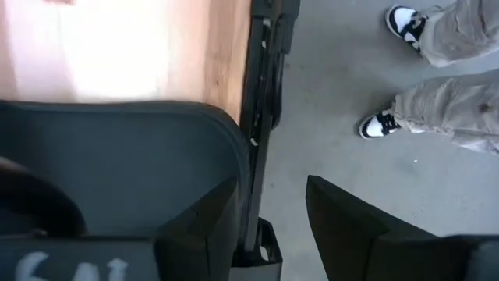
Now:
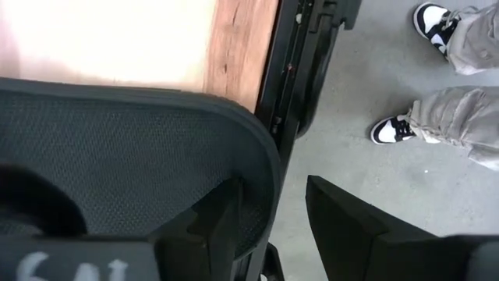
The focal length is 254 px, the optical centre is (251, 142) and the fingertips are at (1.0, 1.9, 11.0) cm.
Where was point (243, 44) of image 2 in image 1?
[227, 66]
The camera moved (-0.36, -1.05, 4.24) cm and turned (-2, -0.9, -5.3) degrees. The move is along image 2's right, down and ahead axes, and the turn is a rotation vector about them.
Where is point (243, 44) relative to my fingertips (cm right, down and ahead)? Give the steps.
Same point in image 1: (227, 66)
Lens distortion: small
With the camera's turn undone = (227, 66) rotated by (2, 0.9, 5.3) degrees = (238, 55)
Disparity in y = 55 - 44 = 11 px
Pixels from centre = 55 - 142 = -87 px
Depth = (focal length * move down - pixels from centre * move ahead) / disparity = (254 * (-1.05) - (-87) * 4.24) / 11 = (-266.7 - (-368.88)) / 11 = 102.18 / 11 = 9.3 cm
Right of the camera = (x - centre x) * depth / focal length = (243 - 251) * 9.3 / 254 = -0.3 cm
Down from the camera = (y - centre y) * depth / focal length = (44 - 142) * 9.3 / 254 = -3.6 cm
From the fingertips = (right, down, depth) - fingertips = (-0.3, -3.6, 9.3) - (1.0, 1.9, 11.0) = (-1.3, -5.5, -1.7) cm
Between the fingers? no
